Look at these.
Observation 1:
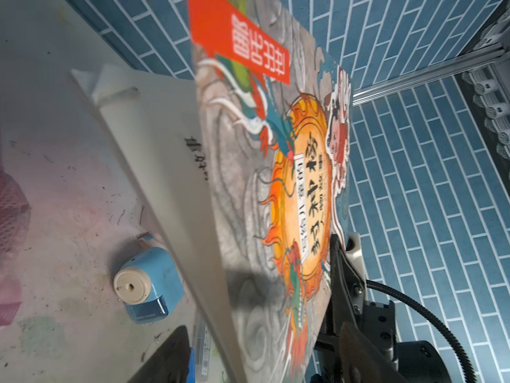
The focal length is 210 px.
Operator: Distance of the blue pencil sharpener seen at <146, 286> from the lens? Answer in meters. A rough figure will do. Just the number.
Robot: 0.28
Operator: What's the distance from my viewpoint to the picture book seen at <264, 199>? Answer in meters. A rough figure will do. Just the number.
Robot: 0.08
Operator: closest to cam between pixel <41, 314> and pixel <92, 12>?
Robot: pixel <41, 314>
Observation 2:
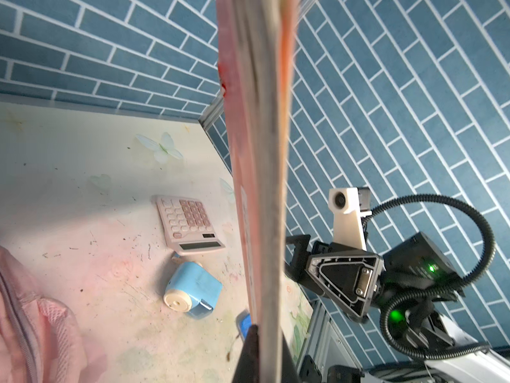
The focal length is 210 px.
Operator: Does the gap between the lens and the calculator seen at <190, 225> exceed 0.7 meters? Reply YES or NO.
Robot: NO.
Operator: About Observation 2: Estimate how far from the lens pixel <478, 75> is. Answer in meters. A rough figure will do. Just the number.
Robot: 0.48
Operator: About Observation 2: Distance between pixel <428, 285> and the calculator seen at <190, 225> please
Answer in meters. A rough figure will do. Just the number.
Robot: 0.43
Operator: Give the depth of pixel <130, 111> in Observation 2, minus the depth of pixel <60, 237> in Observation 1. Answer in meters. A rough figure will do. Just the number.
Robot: 0.33
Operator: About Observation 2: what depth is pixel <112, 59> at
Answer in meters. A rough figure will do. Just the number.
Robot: 0.45
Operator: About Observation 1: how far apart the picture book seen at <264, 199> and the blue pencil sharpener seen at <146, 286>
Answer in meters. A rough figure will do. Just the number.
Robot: 0.27
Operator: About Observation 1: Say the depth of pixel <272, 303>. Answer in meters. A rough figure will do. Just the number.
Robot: 0.09
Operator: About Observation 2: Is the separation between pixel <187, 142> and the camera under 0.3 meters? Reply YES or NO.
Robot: NO.
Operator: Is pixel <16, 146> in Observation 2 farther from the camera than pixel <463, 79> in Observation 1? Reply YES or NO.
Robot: NO.
